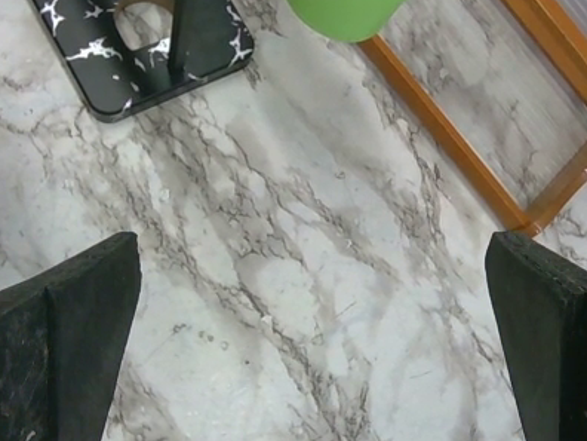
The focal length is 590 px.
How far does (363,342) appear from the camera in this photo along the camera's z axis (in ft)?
1.564

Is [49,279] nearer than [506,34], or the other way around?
[49,279]

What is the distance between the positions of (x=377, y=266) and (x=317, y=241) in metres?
0.055

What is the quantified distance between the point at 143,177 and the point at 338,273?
171 millimetres

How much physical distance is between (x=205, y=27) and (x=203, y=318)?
22.8 cm

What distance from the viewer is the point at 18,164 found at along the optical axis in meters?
0.431

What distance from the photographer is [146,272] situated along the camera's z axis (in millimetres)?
442

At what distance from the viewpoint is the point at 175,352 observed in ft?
1.439

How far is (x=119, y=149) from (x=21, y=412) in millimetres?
374

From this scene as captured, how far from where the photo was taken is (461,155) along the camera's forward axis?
50.7cm

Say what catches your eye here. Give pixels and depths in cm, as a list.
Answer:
- marble table [338, 109]: 50.5 cm

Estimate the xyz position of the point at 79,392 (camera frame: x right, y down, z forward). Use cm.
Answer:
(-4.1, 3.3, 11.9)

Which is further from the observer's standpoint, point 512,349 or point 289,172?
point 289,172

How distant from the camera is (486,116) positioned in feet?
1.790

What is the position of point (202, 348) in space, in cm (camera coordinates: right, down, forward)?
(-6.6, 9.3, 44.4)

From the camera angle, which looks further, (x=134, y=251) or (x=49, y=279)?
(x=134, y=251)

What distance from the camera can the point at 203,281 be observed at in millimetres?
452

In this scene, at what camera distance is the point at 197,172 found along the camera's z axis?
46.4 cm
